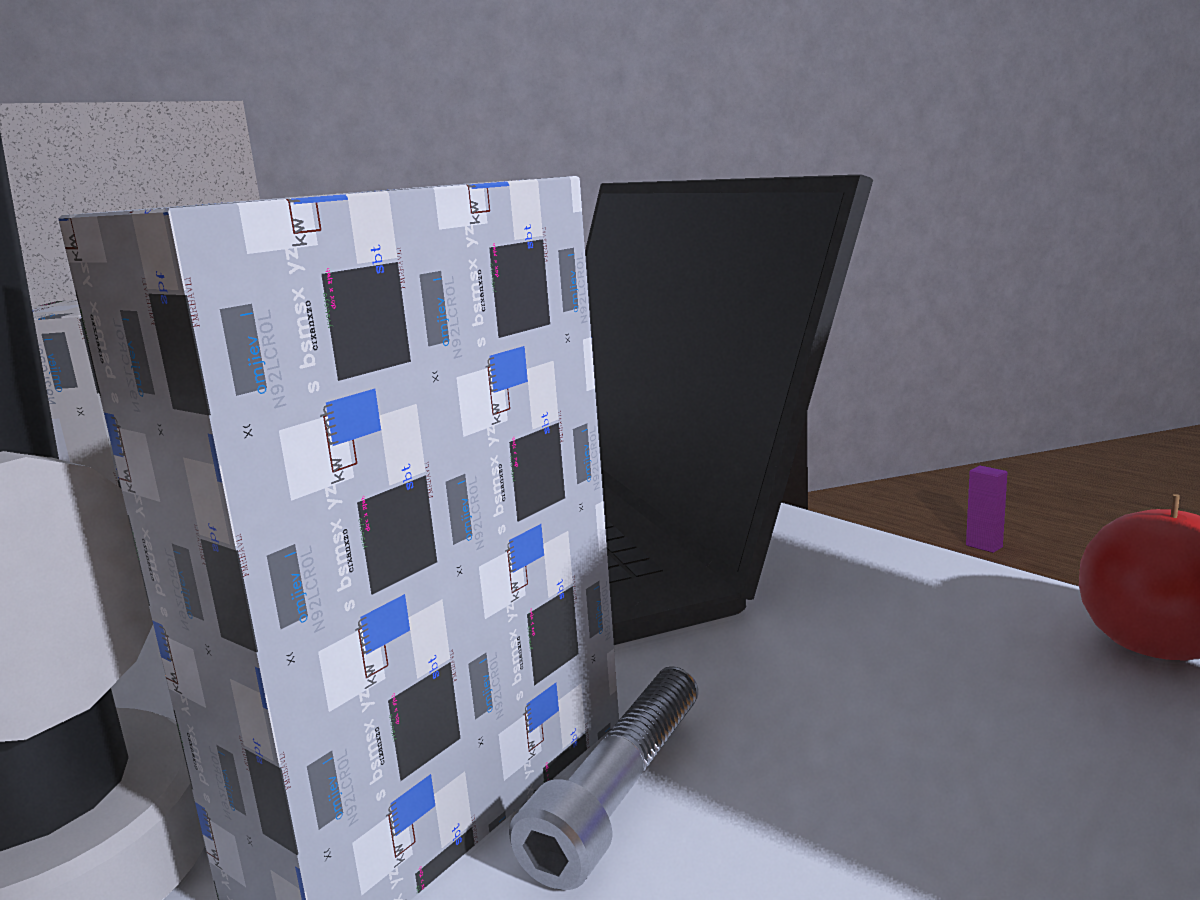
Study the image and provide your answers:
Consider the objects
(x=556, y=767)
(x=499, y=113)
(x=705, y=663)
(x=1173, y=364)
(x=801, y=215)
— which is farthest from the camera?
(x=1173, y=364)

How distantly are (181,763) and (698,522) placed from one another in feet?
0.974

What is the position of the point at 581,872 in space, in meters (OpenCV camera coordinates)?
(-0.006, 0.137, 0.298)

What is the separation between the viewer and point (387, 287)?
26.8 centimetres

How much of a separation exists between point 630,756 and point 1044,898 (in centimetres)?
14.1

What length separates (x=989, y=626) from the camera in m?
0.455

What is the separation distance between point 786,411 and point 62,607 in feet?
1.073

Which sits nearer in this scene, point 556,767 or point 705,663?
point 556,767

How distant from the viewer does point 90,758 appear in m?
0.310

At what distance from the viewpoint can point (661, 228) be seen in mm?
640

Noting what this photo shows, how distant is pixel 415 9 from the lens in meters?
2.412

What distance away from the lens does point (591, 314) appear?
2.416ft

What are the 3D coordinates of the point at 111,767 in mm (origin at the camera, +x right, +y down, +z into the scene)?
(-170, 110, 320)

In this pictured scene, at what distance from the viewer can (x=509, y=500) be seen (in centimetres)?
32.2

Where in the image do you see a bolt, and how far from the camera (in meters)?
(586,802), 0.306 meters

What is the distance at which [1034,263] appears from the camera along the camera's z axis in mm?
3142

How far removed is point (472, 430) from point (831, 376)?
2.864 metres

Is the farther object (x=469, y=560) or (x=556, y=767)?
(x=556, y=767)
